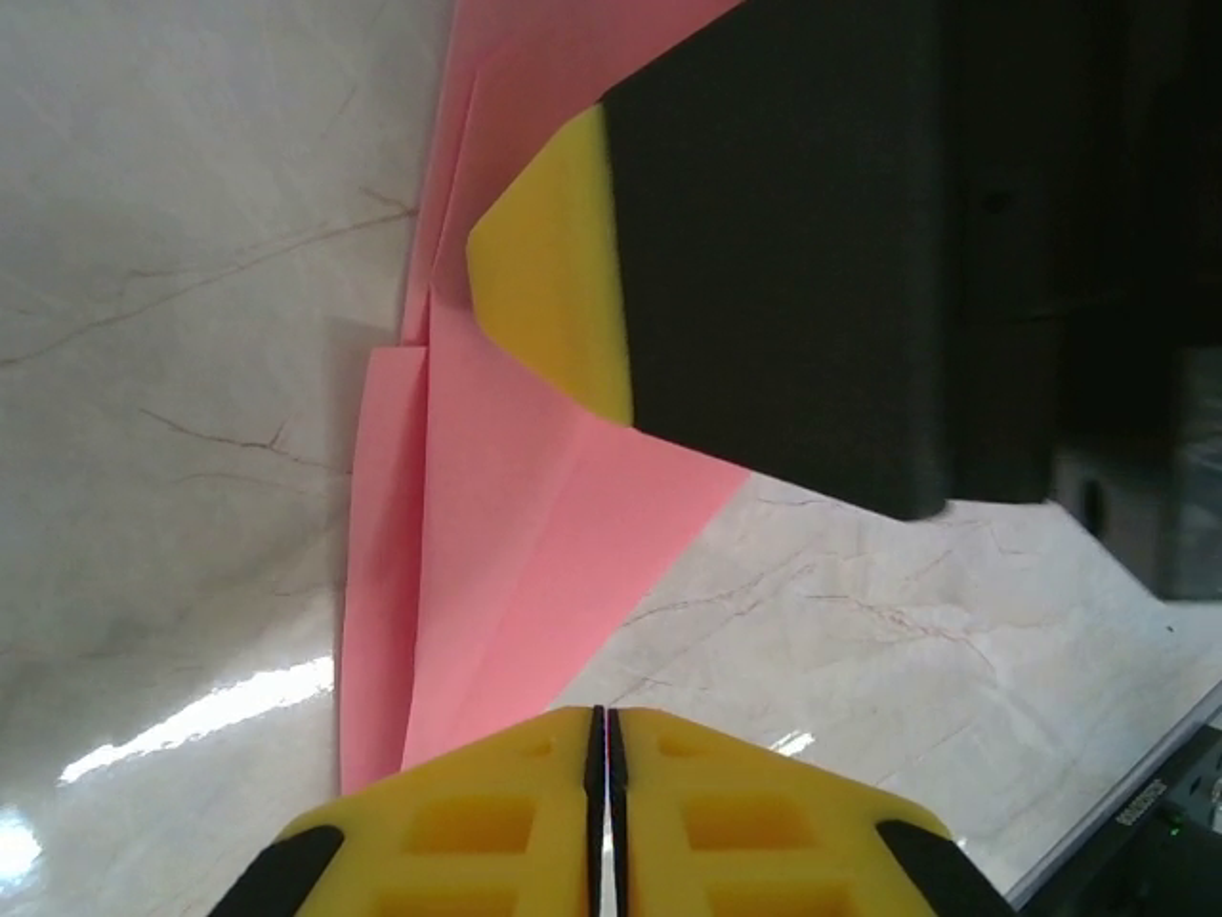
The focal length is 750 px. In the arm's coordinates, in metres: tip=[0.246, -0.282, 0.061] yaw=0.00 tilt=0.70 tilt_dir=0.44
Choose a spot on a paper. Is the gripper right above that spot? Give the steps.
Paper: at (531, 516)
Going straight down, the gripper lands at: (449, 634)
Error right in the picture: about 0.016 m
Error up in the picture: about 0.018 m
Picture right, in the arm's axes = (cos(yaw), sin(yaw)) = (cos(0.00), sin(0.00)) = (1.000, 0.000)
Picture up, in the arm's axes = (-sin(yaw), cos(yaw)) = (0.000, 1.000)
Move = error right * picture right + error up * picture up = 0.016 * (1.000, 0.000) + 0.018 * (0.000, 1.000) = (0.016, 0.018) m
New position = tip + move = (0.246, -0.282) + (0.016, 0.018) = (0.262, -0.264) m
Length of the move = sqrt(0.016^2 + 0.018^2) = 0.024 m
Lined up (within 0.02 m)? 0.024 >= 0.02, so no
